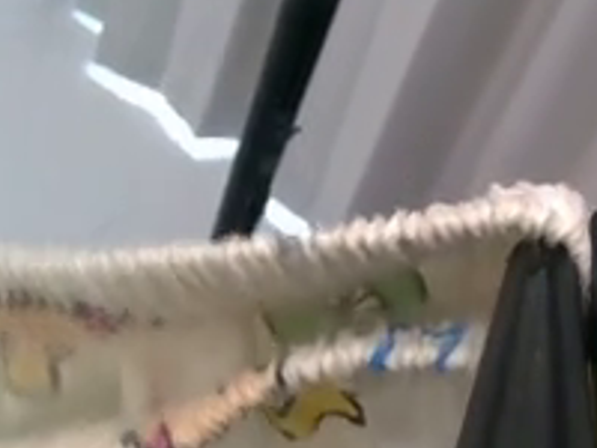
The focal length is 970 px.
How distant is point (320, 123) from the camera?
4.874ft

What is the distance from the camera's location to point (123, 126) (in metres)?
1.702

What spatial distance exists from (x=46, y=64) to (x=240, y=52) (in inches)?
15.94

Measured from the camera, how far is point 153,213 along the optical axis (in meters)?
1.612

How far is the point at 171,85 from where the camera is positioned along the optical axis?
1.692 metres

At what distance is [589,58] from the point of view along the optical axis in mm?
1144

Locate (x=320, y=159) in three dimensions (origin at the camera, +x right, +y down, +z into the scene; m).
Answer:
(0.040, -0.097, 1.502)

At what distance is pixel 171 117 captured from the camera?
1.721 meters

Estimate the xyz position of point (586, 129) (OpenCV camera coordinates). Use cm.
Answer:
(35.8, -11.9, 117.1)

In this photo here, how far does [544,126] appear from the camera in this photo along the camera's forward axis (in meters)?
1.215

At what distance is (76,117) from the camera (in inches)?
66.83

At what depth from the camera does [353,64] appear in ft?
4.612

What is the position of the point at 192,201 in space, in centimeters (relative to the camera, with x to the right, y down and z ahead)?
(-16.1, -3.5, 163.0)
